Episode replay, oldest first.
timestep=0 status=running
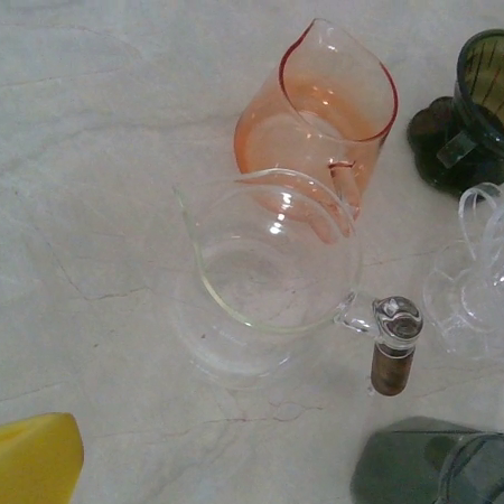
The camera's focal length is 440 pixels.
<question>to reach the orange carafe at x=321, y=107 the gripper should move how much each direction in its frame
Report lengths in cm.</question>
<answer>1.8 centimeters to the right, 3.8 centimeters up, 28.7 centimeters forward</answer>
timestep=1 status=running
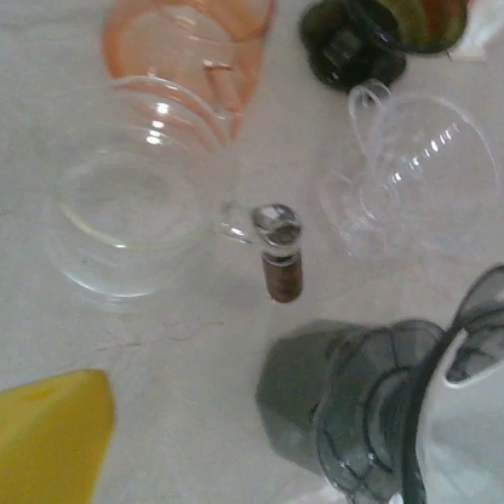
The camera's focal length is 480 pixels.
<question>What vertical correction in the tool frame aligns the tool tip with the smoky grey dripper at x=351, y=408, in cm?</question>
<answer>10.3 centimeters down</answer>
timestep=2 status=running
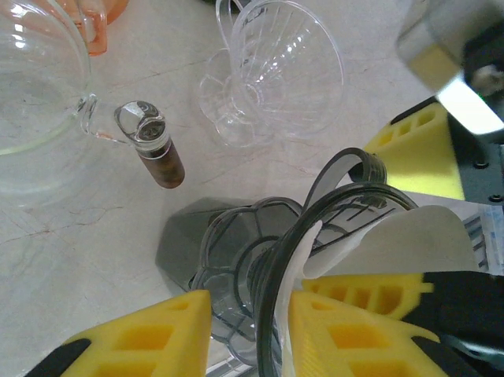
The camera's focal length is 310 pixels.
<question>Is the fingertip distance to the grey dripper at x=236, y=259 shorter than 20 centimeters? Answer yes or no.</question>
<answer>yes</answer>
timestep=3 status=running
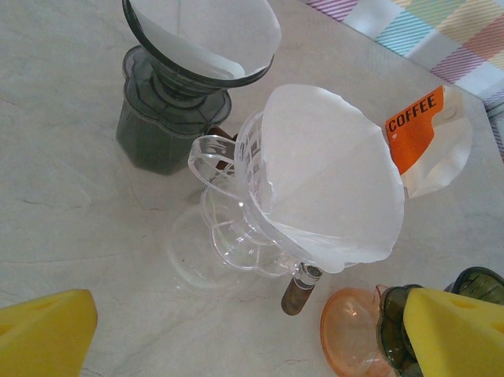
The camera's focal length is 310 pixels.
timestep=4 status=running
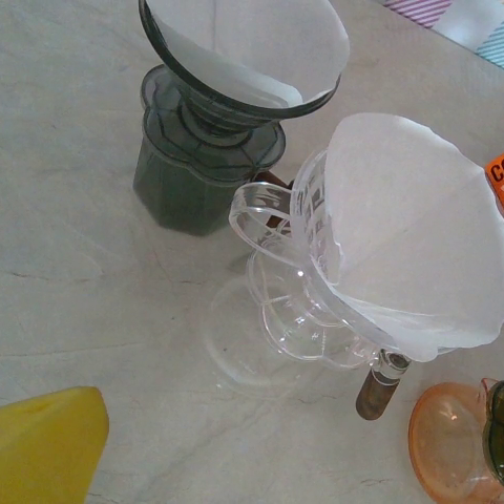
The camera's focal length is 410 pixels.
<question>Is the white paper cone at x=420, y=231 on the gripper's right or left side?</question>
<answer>right</answer>
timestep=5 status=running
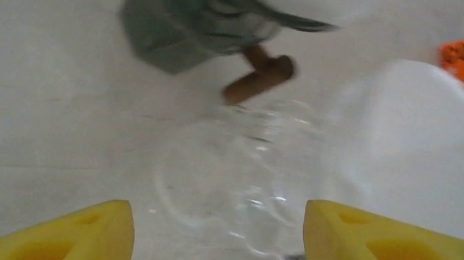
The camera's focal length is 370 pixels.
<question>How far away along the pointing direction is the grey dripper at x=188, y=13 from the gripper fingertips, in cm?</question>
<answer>about 14.6 centimeters</answer>
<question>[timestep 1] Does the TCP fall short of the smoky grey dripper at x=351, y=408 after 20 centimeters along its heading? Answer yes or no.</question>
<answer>no</answer>
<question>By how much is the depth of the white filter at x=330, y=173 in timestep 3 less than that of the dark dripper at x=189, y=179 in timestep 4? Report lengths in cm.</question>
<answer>7.0 centimeters</answer>
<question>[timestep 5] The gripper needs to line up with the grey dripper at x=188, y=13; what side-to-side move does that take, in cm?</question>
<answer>1.6 centimeters to the left</answer>
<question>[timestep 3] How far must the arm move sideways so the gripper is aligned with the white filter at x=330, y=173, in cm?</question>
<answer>5.0 centimeters to the right</answer>
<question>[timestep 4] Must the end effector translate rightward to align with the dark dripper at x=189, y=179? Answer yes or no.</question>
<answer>no</answer>
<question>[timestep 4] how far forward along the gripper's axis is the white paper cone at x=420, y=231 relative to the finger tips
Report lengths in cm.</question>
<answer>about 10.6 centimeters</answer>
